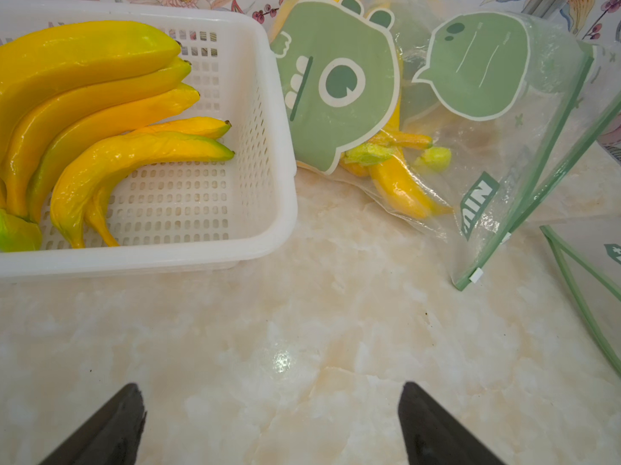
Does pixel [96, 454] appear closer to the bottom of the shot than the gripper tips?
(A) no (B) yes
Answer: B
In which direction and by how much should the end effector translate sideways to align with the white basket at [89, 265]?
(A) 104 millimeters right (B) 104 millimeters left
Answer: B
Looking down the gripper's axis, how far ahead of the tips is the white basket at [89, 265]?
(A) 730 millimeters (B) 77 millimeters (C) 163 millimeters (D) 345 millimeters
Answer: B
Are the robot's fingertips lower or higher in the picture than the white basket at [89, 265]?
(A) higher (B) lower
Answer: B
